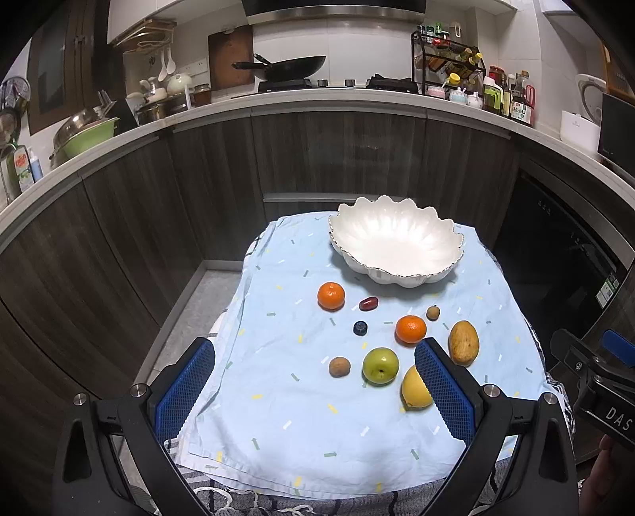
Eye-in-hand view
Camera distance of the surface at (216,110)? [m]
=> Approx. 0.657 metres.
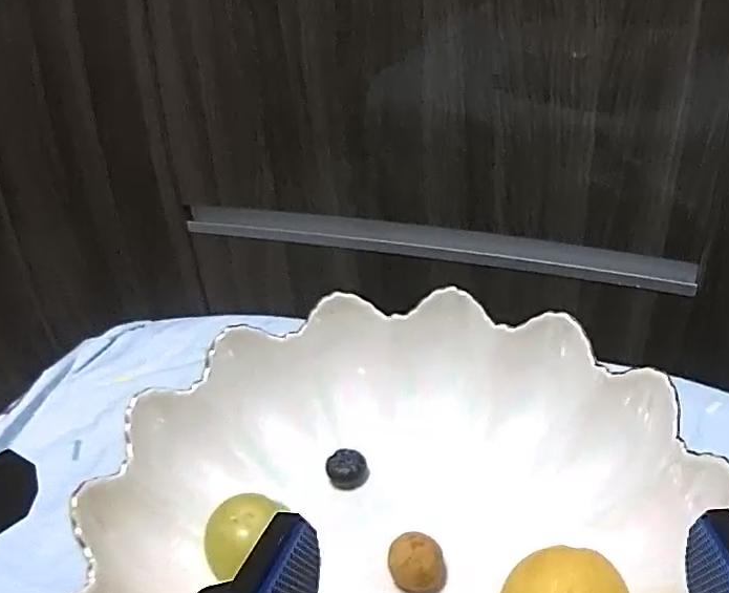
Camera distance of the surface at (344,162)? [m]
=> Approx. 0.649 metres.
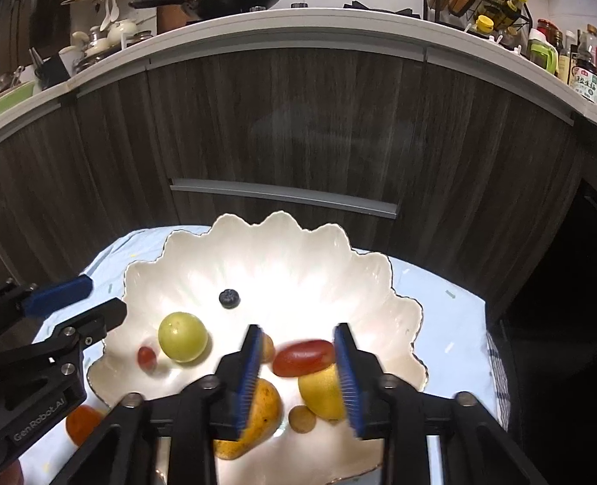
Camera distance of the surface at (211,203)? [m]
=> Approx. 0.666 metres.
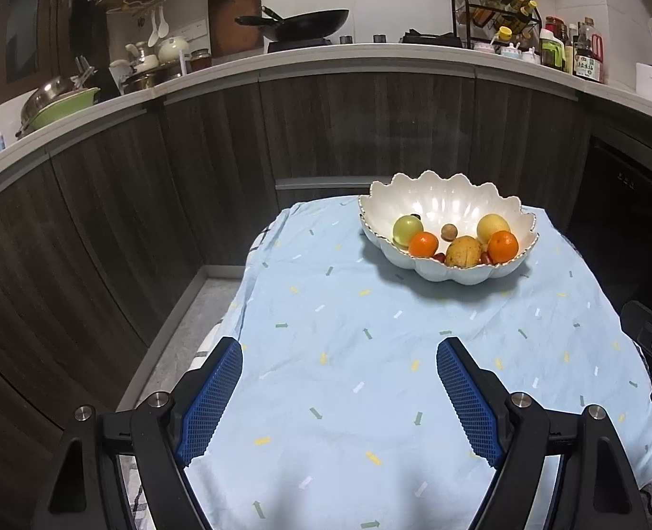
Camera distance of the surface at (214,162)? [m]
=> Approx. 0.851 metres.
